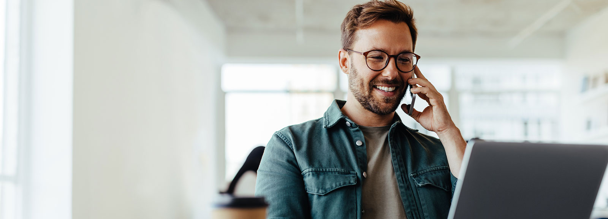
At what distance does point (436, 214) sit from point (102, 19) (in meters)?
2.11

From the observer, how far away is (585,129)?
19.2 feet

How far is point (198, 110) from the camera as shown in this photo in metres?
5.45

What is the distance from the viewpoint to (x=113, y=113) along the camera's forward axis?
2.86m

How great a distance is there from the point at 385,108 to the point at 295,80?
17.1 feet

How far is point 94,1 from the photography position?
8.48ft

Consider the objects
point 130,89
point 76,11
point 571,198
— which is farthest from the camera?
point 130,89

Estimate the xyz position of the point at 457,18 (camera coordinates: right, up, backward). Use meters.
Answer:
(1.80, 1.06, -5.80)

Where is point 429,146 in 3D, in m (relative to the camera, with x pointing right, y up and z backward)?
(0.40, -0.12, -1.56)

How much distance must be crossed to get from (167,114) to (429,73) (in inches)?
156

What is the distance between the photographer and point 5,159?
220 centimetres

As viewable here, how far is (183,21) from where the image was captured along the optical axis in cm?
443

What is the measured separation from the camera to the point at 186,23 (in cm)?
448

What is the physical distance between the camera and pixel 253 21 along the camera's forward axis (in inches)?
235

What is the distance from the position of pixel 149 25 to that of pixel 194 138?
1.87 metres

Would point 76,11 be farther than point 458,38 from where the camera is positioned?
No

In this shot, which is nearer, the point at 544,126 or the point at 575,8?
the point at 575,8

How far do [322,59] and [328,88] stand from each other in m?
0.42

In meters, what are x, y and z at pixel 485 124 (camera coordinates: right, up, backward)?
(2.49, -0.21, -6.78)

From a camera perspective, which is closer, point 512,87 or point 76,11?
point 76,11

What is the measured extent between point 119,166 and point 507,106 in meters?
5.52

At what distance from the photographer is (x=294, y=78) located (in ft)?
21.8

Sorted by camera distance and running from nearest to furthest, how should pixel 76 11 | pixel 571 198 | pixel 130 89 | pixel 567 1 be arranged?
pixel 571 198 < pixel 76 11 < pixel 130 89 < pixel 567 1
